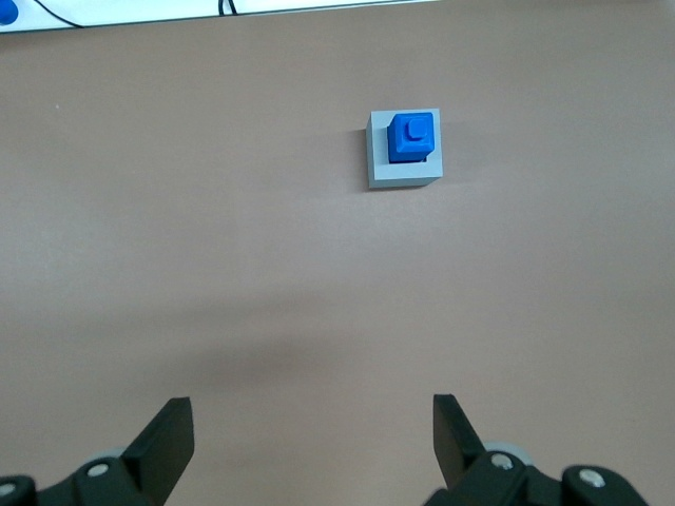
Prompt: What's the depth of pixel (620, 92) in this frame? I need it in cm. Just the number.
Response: 61.3

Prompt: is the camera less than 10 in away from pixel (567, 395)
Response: no

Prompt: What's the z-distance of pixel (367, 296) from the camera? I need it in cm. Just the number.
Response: 60.7

